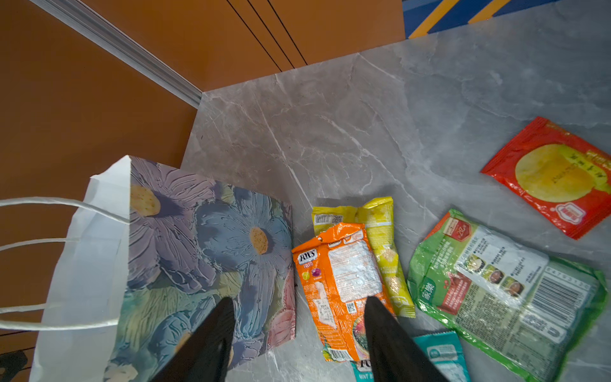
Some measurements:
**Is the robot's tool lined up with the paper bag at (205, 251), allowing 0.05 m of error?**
no

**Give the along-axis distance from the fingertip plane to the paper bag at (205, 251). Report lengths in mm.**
~103 mm

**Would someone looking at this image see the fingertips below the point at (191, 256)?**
yes

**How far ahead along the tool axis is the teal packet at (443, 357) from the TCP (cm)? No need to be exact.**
~7 cm

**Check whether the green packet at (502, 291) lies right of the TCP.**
yes

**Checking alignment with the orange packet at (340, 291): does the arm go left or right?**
right

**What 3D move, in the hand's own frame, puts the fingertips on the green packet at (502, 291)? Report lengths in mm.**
222 mm to the right, 112 mm down and 101 mm forward

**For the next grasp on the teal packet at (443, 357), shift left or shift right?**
right

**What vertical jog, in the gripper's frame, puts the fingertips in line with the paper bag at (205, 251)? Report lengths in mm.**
63 mm down

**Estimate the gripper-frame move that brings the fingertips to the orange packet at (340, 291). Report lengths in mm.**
53 mm to the right, 153 mm down and 133 mm forward

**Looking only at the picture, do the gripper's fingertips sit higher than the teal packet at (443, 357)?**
yes

